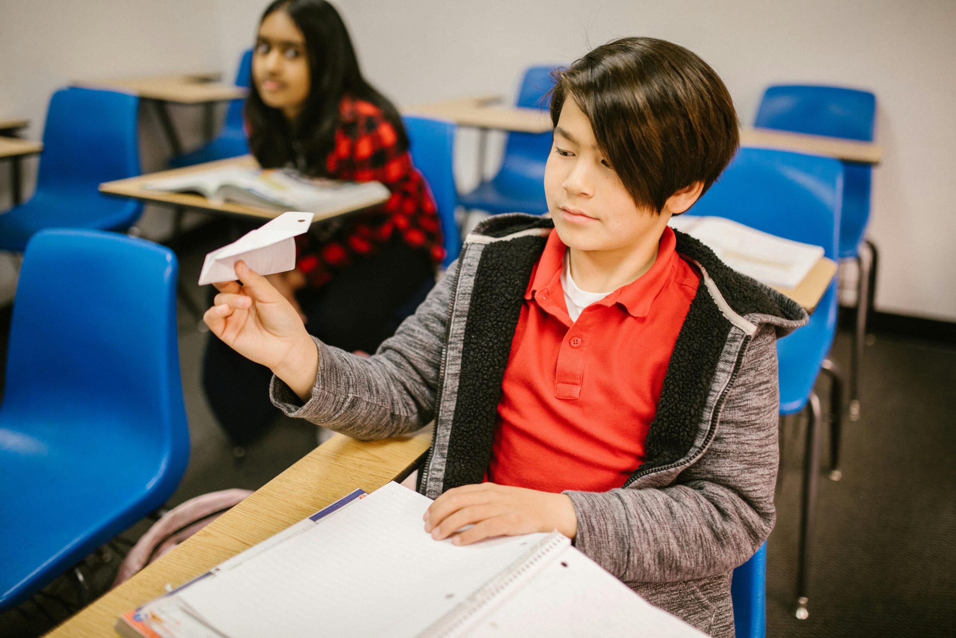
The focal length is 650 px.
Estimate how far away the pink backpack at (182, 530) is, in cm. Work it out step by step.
Edge pixels: (112, 585), (252, 490)
Physical size: about 29.8 cm
Apparent size = sqrt((252 - 112)^2 + (585 - 490)^2) = 169 px
Depth = focal length * physical size / apparent size = 650 * 29.8 / 169 = 114.6 cm
